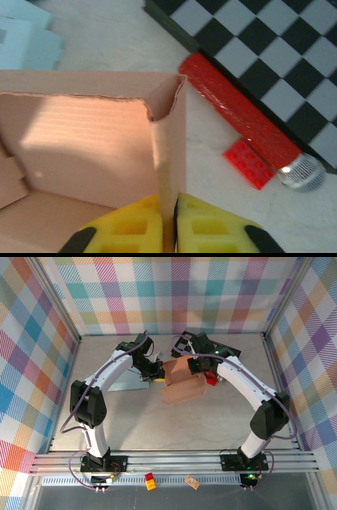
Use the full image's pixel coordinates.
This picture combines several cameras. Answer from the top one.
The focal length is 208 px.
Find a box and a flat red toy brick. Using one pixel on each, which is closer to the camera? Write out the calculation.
Box: at (90, 143), depth ≈ 14.0 cm
Flat red toy brick: at (247, 164), depth ≈ 26.8 cm
Compare the depths: 14.0 < 26.8
Closer to the camera: box
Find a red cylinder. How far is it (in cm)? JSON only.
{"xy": [237, 124], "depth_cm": 26.3}
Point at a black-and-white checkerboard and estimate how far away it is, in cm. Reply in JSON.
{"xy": [273, 47], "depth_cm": 26.5}
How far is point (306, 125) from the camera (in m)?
0.25
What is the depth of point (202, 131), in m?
0.29
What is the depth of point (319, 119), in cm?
25.4
